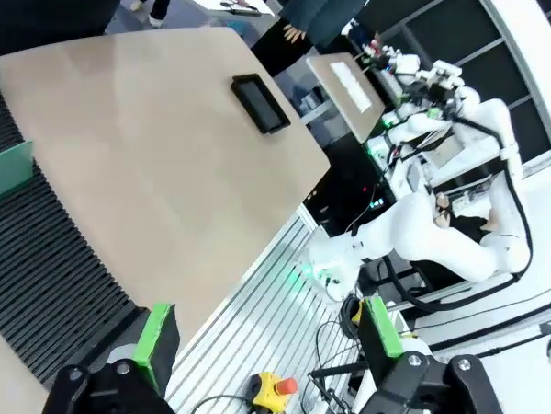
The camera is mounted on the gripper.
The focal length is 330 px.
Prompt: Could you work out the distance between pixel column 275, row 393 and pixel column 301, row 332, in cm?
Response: roughly 26.2 cm

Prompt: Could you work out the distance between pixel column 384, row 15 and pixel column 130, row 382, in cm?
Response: roughly 483.9 cm

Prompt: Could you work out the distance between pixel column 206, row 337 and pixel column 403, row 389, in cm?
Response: roughly 66.3 cm

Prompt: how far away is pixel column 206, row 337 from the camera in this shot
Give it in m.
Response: roughly 0.675 m

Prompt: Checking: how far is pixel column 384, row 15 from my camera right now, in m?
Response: roughly 3.837 m

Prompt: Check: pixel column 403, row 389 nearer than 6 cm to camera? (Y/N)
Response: N

